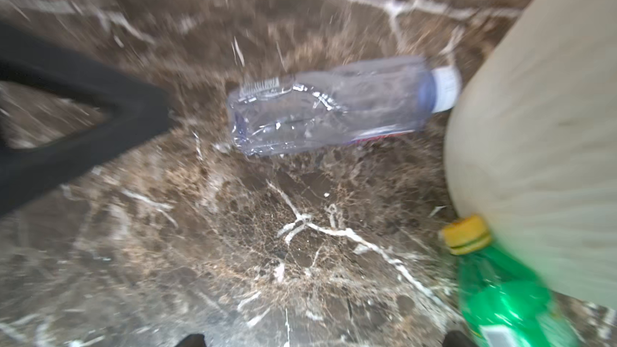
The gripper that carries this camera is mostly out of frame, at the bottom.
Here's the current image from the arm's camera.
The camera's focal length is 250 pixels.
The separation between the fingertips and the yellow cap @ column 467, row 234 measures 14 cm.
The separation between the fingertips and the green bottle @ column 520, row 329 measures 15 cm.
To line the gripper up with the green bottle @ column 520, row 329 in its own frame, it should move 13 cm to the right and 5 cm down.
